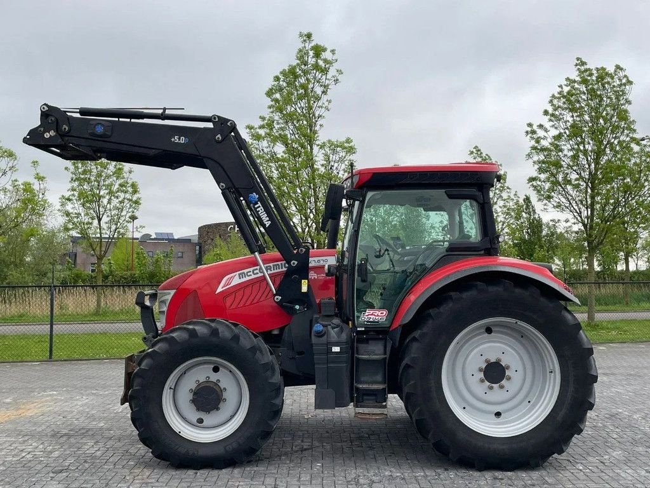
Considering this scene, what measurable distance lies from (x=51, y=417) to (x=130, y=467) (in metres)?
2.82

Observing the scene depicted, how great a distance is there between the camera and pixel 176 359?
5512mm

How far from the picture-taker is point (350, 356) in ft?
19.2

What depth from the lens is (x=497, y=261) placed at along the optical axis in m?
5.70

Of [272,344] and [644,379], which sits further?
[644,379]

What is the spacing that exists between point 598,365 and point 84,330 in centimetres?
1251

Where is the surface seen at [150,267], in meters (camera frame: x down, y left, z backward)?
(1.47, 10.81, -38.91)

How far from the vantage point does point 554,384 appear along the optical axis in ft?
18.1

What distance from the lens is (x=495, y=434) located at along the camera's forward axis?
546 cm

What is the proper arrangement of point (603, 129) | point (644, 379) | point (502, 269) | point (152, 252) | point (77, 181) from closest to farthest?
point (502, 269)
point (644, 379)
point (603, 129)
point (77, 181)
point (152, 252)

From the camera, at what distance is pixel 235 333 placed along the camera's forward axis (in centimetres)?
555

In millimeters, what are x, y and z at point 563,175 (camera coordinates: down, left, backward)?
(-1916, -6631, -17516)

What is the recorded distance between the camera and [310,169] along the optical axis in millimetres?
15383

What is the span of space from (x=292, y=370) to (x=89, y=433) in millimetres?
2558

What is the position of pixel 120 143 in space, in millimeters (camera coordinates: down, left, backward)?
(-972, 1984, -6121)

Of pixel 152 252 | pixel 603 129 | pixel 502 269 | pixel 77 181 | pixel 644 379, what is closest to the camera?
pixel 502 269

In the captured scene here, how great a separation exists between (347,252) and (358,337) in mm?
824

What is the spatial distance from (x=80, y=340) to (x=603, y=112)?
49.4 feet

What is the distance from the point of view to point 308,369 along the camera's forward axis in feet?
20.0

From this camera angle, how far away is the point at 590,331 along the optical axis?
17.0 metres

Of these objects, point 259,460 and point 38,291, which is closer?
point 259,460

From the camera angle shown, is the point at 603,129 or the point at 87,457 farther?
the point at 603,129

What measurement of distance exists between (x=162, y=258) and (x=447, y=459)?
3454 centimetres
